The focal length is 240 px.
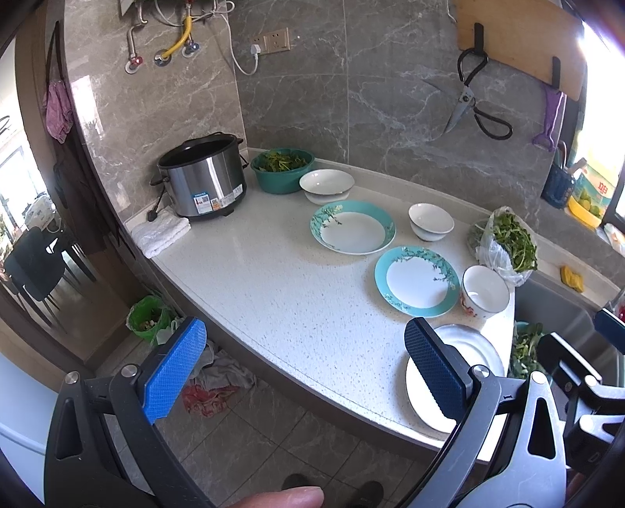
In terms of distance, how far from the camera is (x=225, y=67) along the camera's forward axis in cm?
64.5

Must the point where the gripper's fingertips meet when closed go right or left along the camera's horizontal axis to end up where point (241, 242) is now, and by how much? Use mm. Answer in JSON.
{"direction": "left", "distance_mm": 157}

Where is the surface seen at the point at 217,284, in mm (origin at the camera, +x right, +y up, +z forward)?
(-187, -70, 478)

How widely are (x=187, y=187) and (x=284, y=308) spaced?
15.46 inches

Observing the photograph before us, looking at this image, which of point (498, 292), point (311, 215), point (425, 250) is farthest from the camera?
point (311, 215)

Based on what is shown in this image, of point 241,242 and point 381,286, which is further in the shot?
point 241,242

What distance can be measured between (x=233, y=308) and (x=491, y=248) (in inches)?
21.91

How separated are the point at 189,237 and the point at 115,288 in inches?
35.50

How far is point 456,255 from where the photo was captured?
497mm

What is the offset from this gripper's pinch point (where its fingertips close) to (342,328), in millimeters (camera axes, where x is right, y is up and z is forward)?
(62, -97, 265)

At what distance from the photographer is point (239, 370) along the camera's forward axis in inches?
42.14

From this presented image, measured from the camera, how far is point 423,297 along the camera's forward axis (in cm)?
42.1

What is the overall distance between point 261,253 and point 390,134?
46.6 cm

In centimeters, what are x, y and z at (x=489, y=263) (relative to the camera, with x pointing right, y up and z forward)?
(40.3, -2.8, 41.8)

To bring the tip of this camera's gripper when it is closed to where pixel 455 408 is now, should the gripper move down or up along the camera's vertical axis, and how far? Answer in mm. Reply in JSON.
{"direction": "down", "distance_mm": 20}

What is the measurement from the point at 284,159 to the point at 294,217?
217mm

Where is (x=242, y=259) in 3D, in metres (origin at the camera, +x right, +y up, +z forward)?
(-0.145, -0.018, 0.527)

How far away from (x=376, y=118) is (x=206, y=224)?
22.04 inches

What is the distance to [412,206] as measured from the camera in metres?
0.538

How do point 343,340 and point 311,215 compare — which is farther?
point 311,215

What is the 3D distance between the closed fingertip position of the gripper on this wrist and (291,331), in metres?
0.286

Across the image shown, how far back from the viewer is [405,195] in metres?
0.651

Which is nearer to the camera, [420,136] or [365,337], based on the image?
[365,337]

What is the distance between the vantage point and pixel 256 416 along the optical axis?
93.2cm

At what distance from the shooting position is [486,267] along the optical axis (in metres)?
0.387

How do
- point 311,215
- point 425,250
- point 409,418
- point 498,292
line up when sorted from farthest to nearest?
point 311,215 > point 425,250 > point 498,292 > point 409,418

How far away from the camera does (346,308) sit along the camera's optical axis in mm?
422
